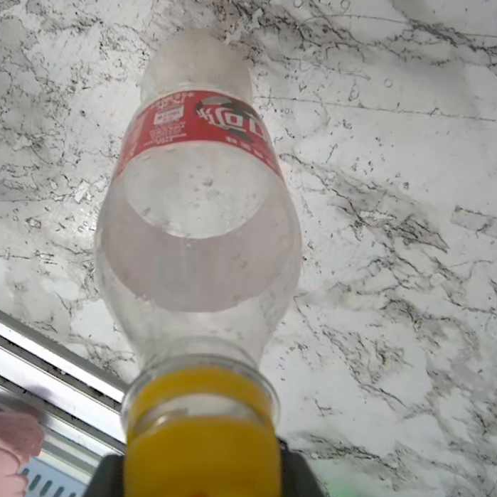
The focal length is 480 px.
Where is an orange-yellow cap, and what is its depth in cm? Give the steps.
Pixel: (204, 466)
Edges: (126, 457), (279, 457)
Apparent size = 279 - 126 = 153 px
Actual size ≈ 2.5 cm
Distance from the camera = focal length · actual size / apparent size = 480 · 2.5 / 153 = 7.8 cm
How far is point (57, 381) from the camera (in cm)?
35.8
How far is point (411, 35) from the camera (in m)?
0.293
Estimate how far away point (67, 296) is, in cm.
34.0
